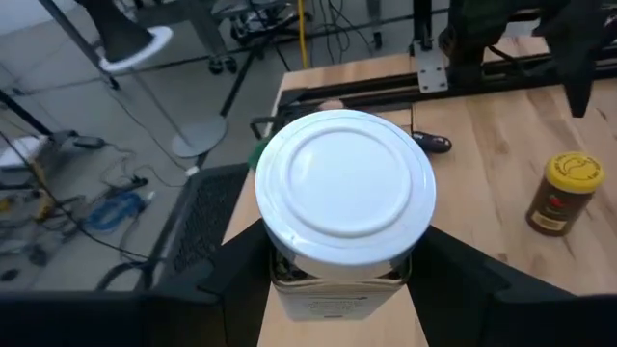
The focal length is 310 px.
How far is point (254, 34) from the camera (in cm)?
264.0
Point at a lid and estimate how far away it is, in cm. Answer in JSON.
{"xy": [345, 178], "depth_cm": 7.8}
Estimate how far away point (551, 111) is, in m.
0.519
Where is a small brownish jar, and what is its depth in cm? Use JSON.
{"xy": [573, 178], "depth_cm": 31.9}
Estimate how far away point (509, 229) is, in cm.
41.2
